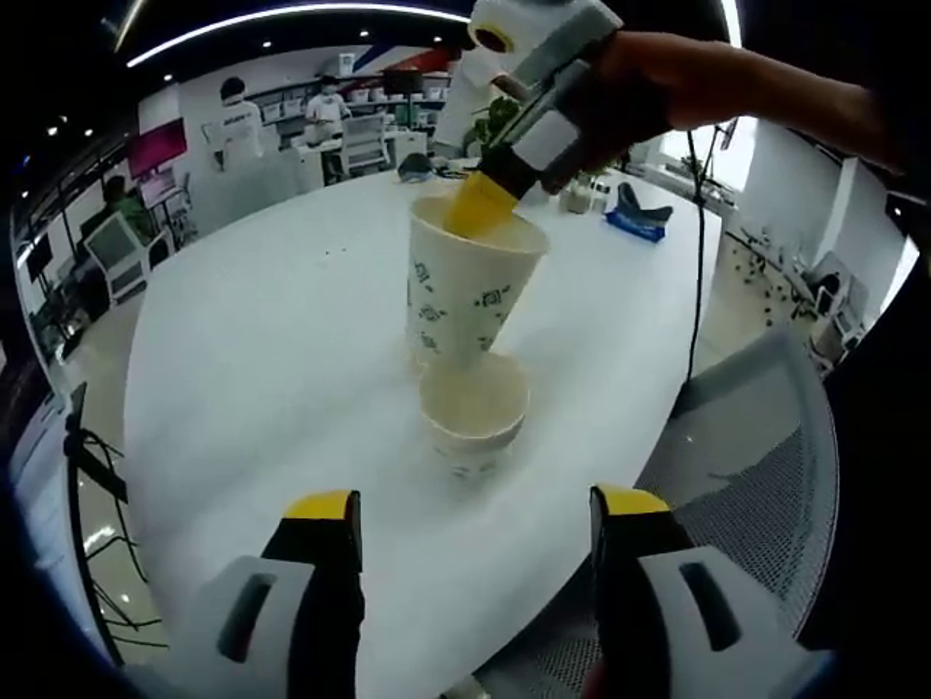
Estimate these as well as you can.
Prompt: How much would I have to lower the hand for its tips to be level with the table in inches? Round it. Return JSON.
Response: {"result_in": 5}

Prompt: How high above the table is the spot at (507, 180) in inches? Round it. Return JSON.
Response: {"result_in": 9}

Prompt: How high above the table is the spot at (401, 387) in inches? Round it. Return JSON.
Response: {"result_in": 0}

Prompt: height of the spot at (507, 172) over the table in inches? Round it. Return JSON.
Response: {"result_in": 9}

